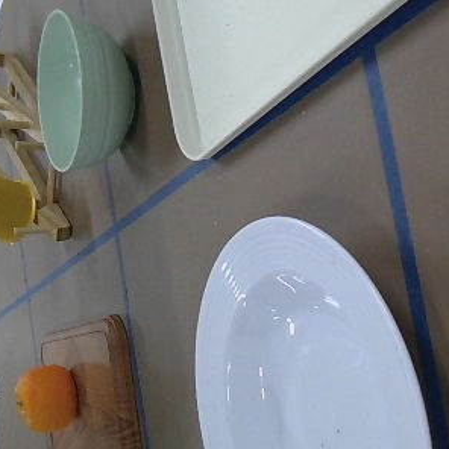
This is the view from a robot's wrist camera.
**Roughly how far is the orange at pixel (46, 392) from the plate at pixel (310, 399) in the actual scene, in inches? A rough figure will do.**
Approx. 18 inches.

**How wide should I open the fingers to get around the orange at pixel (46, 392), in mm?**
Approx. 65 millimetres.

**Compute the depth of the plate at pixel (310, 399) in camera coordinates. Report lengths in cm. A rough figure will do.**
Approx. 41 centimetres.

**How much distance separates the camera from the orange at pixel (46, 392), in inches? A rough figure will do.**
Approx. 30 inches.

